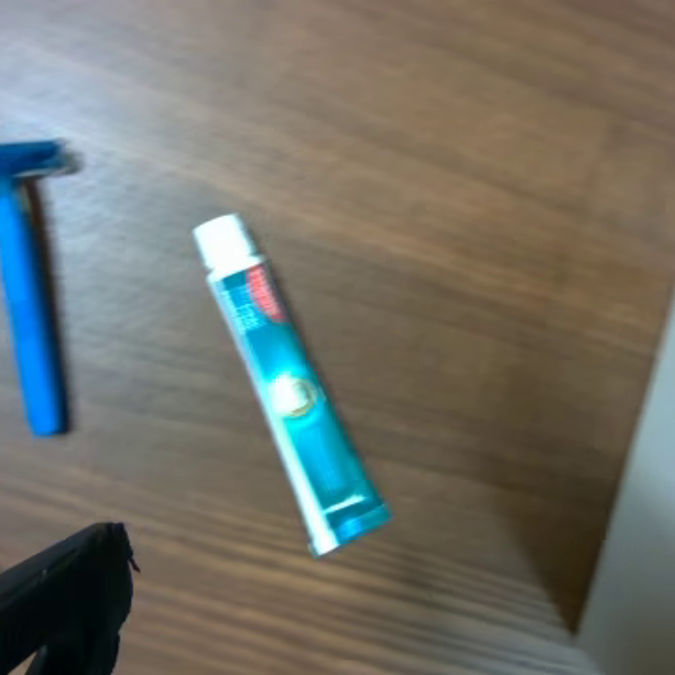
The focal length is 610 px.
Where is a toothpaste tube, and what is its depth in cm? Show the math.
Position in the image: (344, 509)
Opposite edges: (200, 225), (353, 538)
Size in the image = sqrt((353 - 200)**2 + (538 - 225)**2) = 348 px
Real size ~ 14.4 cm
Depth = focal length * real size / size in the image = 610 * 14.4 / 348 = 25.2 cm
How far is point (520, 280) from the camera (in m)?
0.280
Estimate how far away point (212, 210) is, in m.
0.252
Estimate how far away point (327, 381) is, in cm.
26.3
